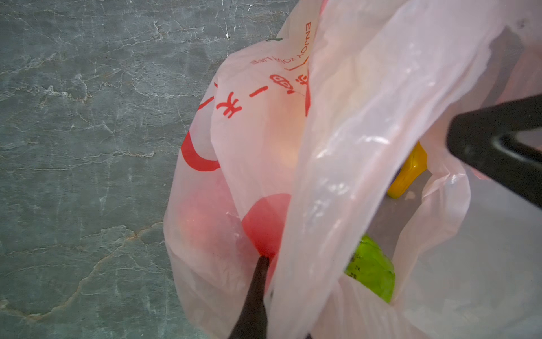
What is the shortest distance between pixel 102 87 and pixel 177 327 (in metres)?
0.212

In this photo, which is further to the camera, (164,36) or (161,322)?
(164,36)

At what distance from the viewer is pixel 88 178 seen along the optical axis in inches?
6.56

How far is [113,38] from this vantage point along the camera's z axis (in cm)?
19.3

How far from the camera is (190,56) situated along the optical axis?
197 mm

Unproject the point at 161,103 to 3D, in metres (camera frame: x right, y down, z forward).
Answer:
(-0.107, -0.053, 0.185)

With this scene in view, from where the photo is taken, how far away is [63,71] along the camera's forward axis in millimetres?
181

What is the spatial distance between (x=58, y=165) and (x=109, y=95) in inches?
2.83

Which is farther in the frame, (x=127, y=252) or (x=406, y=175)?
(x=406, y=175)

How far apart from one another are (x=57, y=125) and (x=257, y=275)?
22.2 centimetres

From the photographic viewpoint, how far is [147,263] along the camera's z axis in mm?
159

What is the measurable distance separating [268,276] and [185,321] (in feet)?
0.406

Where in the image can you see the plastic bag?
(337, 147)

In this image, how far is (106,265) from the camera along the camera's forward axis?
0.511 feet

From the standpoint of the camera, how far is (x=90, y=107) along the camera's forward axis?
0.178 m

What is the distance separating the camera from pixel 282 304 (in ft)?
0.218

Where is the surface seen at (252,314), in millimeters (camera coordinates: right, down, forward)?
(-6, 48, 63)
